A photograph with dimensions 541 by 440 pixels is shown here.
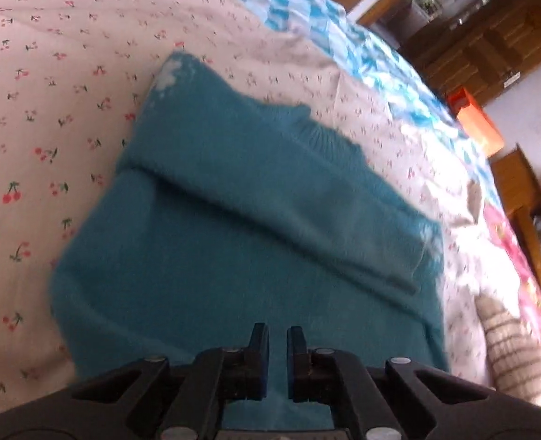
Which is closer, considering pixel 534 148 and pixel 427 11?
pixel 534 148

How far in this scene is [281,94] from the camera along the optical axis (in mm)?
457

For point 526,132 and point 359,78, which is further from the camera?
point 526,132

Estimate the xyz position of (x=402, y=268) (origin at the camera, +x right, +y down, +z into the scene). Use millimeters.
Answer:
(147, 52, 367)

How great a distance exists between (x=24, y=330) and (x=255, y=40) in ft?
1.716

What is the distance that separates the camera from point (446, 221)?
1.937 feet

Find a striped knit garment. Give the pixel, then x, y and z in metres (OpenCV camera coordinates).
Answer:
(507, 353), at (0.371, 0.200, 0.424)

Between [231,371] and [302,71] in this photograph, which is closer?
[231,371]

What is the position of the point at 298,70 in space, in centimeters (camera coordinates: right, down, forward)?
(4.1, -22.6, 49.3)

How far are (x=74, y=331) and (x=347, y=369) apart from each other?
149 millimetres

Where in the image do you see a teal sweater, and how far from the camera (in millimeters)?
(254,231), 287 millimeters

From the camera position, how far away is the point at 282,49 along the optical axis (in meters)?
0.553

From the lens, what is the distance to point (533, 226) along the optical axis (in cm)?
129.3

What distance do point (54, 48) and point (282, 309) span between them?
31.9cm

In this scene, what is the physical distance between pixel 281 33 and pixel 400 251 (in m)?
0.470

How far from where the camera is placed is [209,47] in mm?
409

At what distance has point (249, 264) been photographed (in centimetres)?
26.8

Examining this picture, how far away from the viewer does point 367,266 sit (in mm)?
328

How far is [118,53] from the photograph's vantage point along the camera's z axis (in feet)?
0.993
